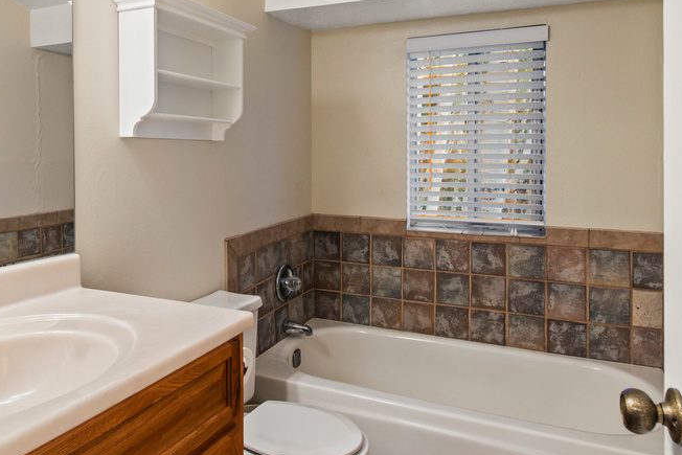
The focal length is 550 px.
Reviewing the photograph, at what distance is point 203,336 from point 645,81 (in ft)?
7.64

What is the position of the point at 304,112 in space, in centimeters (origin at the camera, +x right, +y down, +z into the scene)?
(-20, -63, 296)

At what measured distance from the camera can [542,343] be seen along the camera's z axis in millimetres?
2745

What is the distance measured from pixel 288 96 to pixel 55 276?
5.41 ft

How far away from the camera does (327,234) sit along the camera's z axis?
10.1ft

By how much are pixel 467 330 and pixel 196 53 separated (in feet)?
6.12

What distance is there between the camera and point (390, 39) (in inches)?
112

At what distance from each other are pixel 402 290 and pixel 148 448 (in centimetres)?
212

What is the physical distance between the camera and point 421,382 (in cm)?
282

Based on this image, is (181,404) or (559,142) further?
(559,142)

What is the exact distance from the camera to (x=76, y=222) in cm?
148

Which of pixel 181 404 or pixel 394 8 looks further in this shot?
pixel 394 8

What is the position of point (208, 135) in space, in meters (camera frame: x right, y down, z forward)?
(-0.51, -0.35, 2.03)

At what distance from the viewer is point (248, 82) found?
7.63 feet

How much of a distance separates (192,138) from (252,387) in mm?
914

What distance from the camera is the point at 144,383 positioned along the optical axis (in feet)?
2.87

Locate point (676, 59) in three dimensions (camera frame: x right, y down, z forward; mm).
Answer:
(393, -201, 688)

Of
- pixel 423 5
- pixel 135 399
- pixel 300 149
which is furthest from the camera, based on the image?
pixel 300 149

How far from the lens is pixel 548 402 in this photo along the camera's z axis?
2.63 metres

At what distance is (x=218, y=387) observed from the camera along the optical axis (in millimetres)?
1146

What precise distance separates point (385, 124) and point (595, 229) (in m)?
1.11

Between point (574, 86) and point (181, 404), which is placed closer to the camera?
point (181, 404)

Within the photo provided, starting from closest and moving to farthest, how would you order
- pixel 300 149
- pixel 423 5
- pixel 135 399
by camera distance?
1. pixel 135 399
2. pixel 423 5
3. pixel 300 149
